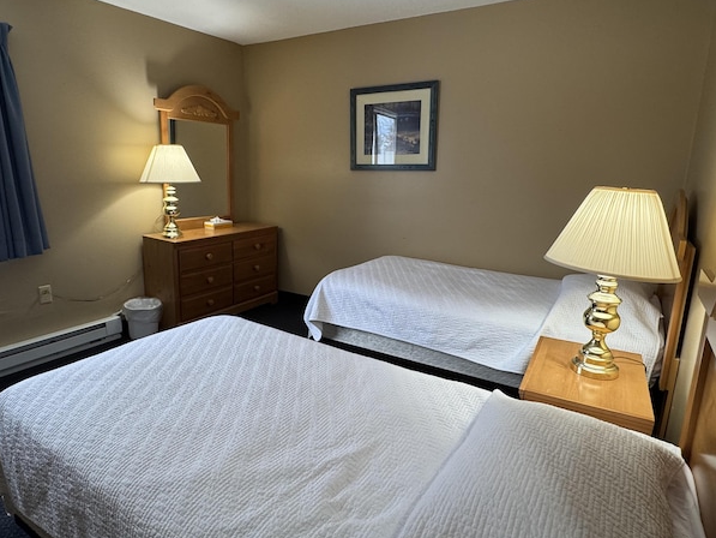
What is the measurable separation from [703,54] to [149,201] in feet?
12.6

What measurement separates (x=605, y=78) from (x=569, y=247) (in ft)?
6.42

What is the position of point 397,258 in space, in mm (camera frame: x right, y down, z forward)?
(316, -82, 3513)

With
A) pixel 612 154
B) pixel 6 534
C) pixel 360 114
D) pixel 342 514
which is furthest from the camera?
pixel 360 114

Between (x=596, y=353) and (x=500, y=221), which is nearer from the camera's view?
(x=596, y=353)

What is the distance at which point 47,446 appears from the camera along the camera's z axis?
45.7 inches

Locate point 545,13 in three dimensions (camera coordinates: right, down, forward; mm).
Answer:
(1232, -1679, 2881)

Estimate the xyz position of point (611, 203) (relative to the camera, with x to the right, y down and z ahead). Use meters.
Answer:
(0.82, -0.21, 1.42)

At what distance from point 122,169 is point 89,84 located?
60 cm

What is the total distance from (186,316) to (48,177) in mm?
1306

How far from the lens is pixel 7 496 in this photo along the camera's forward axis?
1386mm

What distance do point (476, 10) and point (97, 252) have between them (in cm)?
324

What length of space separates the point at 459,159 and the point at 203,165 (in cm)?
221

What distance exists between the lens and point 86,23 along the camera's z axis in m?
2.96

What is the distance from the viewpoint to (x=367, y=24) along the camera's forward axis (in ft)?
11.4

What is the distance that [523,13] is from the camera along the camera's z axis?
9.66 ft

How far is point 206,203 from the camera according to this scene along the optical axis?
12.9 ft

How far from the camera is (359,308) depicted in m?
2.79

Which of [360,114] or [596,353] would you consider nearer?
[596,353]

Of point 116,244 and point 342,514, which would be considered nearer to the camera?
point 342,514

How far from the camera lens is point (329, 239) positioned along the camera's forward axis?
402 cm

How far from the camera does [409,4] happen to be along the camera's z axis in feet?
10.00

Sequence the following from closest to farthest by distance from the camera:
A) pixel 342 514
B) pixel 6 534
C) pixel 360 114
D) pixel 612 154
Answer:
pixel 342 514 → pixel 6 534 → pixel 612 154 → pixel 360 114
